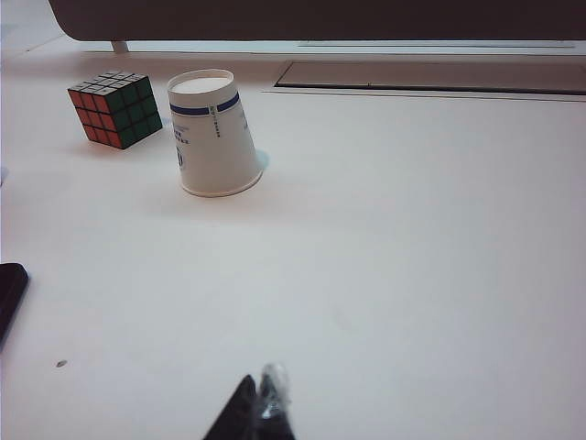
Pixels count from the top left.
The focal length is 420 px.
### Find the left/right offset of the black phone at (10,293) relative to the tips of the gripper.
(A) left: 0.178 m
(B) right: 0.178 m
A

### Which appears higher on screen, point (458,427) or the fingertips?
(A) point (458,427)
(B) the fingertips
B

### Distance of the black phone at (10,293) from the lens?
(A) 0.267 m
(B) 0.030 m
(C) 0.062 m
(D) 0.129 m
A

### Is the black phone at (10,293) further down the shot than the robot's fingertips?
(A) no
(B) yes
A

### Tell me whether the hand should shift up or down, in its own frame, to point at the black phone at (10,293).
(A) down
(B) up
A

